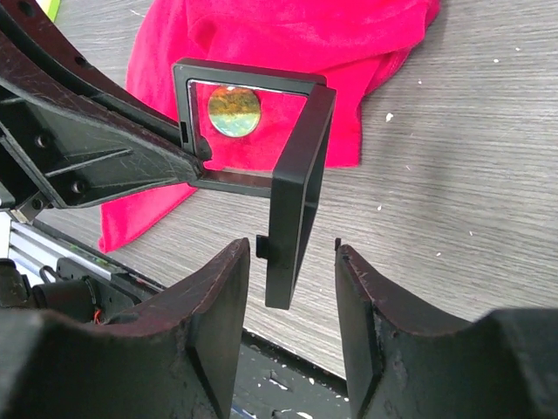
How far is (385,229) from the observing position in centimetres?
25.4

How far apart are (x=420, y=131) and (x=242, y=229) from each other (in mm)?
172

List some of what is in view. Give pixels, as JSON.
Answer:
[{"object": "brooch", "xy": [233, 110]}]

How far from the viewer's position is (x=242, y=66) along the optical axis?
0.552 feet

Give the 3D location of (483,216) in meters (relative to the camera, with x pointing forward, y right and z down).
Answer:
(0.216, 0.121, 0.004)

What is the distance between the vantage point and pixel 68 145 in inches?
7.88

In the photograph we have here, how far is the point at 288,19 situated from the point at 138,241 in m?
0.32

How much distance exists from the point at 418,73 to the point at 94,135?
0.20m

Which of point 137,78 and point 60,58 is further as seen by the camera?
point 137,78

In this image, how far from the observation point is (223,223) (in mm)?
353

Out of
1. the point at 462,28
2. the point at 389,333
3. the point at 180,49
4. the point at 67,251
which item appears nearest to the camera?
the point at 389,333

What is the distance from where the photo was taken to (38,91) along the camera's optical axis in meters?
0.18

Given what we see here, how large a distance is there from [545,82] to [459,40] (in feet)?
0.18

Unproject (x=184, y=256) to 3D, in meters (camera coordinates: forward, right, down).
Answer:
(0.387, -0.095, 0.047)

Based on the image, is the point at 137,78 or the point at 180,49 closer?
the point at 180,49

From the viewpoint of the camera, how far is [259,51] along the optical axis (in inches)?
9.77

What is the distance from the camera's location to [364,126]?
0.27 metres

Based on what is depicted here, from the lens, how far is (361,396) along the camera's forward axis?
82mm
